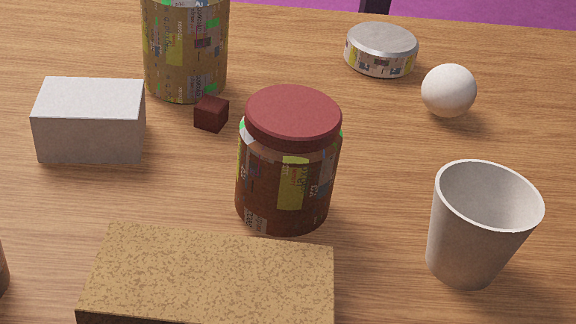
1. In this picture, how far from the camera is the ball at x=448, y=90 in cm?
61.2
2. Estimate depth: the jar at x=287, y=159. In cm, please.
43.3
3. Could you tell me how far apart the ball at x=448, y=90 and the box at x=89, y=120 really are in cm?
34.8
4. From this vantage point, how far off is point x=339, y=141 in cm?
45.6
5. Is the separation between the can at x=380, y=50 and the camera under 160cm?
yes
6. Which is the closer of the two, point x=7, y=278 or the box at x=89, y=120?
point x=7, y=278
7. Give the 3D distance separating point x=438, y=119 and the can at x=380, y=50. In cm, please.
10.3
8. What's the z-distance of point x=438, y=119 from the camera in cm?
64.6
